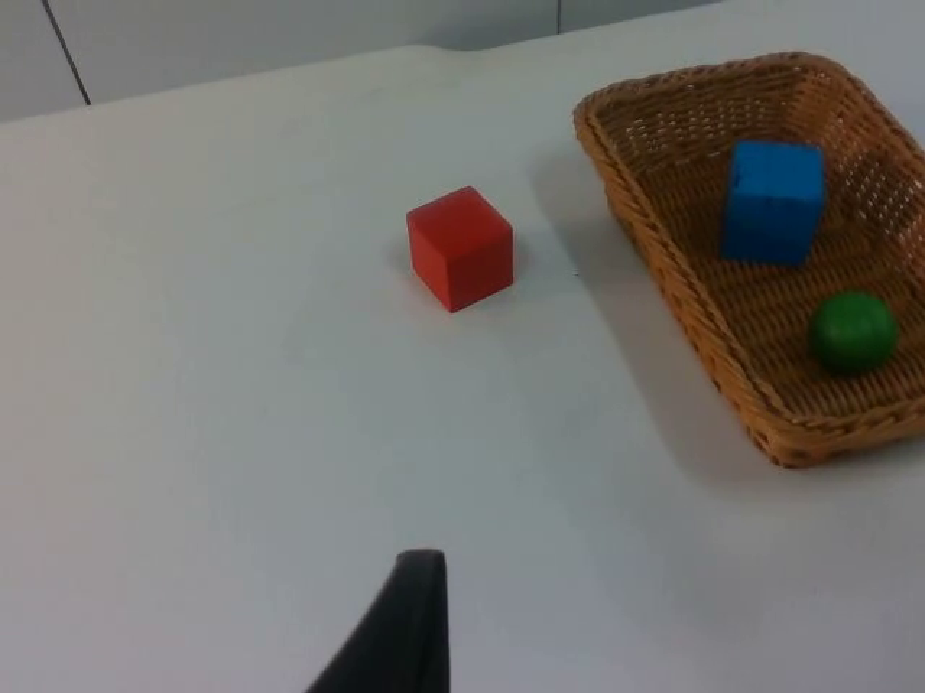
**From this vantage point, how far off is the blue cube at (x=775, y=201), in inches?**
Around 20 inches

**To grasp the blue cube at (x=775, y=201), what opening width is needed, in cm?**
Around 5 centimetres

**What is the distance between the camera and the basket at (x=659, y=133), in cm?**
Around 60 centimetres

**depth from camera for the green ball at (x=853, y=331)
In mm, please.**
Around 459 millimetres

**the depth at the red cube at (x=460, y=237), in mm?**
Around 523 millimetres

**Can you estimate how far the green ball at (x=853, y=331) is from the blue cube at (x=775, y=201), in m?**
Around 0.09 metres

